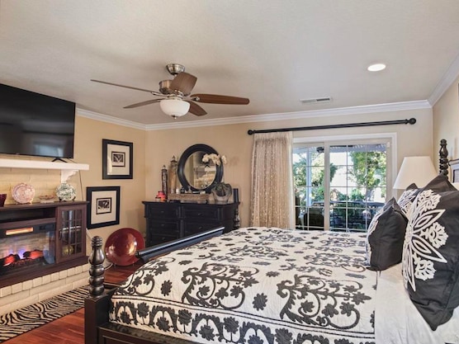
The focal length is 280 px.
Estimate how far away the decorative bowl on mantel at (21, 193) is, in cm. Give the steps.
Opposite edges: (10, 193), (35, 193)
Actual span ≈ 29.4 cm
Apparent span = 35 - 10 = 25 px
Depth = focal length × actual span / apparent span = 280 × 29.4 / 25 = 329.3 cm
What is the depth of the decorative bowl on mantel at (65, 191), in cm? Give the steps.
Opposite edges: (55, 192), (75, 192)
Actual span ≈ 27.3 cm
Apparent span = 75 - 55 = 20 px
Depth = focal length × actual span / apparent span = 280 × 27.3 / 20 = 382.2 cm
